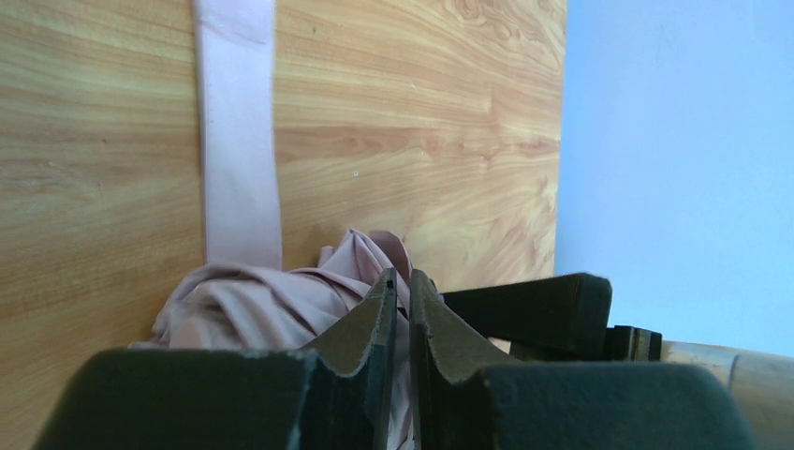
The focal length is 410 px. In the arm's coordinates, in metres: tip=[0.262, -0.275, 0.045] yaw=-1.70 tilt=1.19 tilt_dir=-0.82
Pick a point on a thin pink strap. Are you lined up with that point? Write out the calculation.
Thin pink strap: at (235, 35)
Going straight down, the gripper lands at: (336, 267)
Gap right in the picture ≈ -0.036 m
Gap up in the picture ≈ 0.082 m
Picture right, in the arm's axes = (cos(yaw), sin(yaw)) = (cos(-1.70), sin(-1.70)) = (-0.129, -0.992)
Picture up, in the arm's axes = (-sin(yaw), cos(yaw)) = (0.992, -0.129)
Move = gap right × picture right + gap up × picture up = -0.036 × (-0.129, -0.992) + 0.082 × (0.992, -0.129) = (0.086, 0.025) m
Target = tip + move = (0.262, -0.275) + (0.086, 0.025) = (0.348, -0.250) m
Length of the move = √(0.086² + 0.025²) = 0.090 m
Lined up (within 0.02 m)? 0.090 ≥ 0.02, so no
